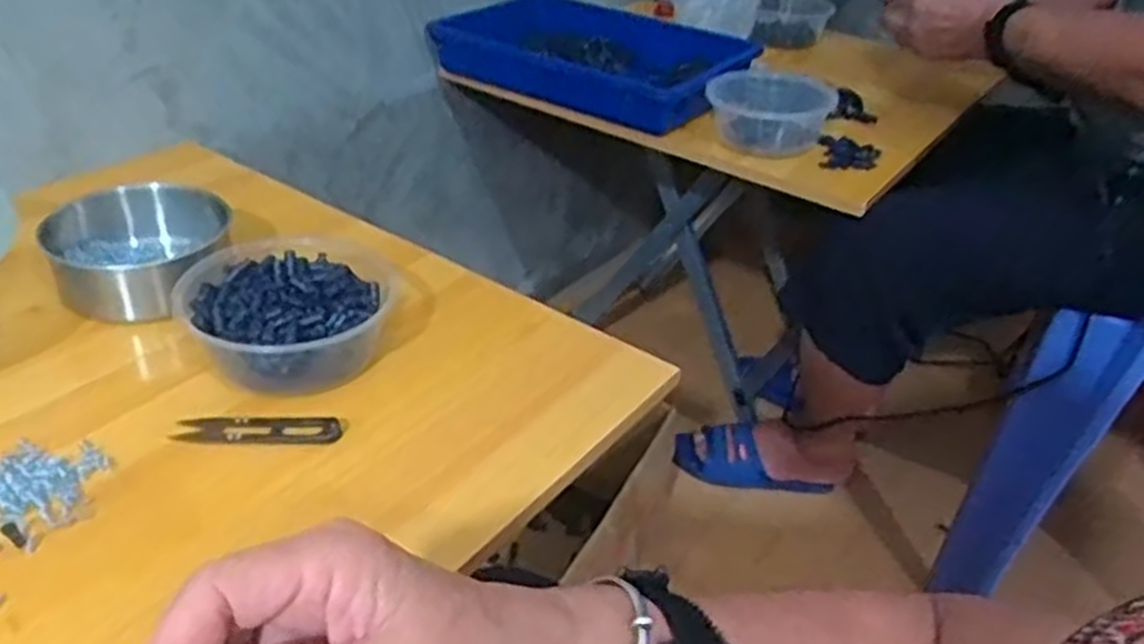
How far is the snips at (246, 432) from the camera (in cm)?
54.8
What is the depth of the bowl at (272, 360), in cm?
61.0
